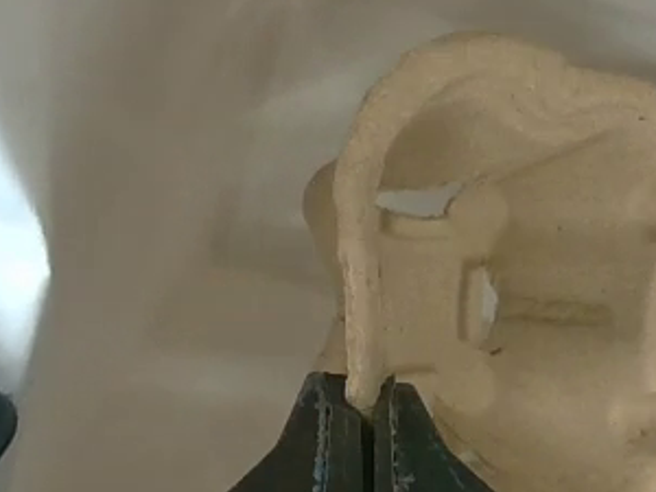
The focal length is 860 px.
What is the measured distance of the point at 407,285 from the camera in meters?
0.150

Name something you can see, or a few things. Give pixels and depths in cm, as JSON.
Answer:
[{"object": "pulp cup carrier", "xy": [602, 289], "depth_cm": 16.4}]

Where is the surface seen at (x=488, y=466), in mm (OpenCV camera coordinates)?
(30, 41, 156)

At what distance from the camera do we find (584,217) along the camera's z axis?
164mm

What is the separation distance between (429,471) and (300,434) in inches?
0.83

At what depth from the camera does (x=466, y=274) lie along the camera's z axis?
0.158 m

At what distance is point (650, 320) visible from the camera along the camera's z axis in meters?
0.159

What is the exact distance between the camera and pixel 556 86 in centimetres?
14.7

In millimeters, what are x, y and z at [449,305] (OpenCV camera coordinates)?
(22, 11, 156)

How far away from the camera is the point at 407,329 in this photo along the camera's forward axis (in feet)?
0.493

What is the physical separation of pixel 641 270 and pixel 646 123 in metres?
0.028

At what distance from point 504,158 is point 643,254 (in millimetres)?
33

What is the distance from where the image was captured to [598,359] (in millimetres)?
162

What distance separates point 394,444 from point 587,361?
0.069 meters

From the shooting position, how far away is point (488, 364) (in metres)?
0.162
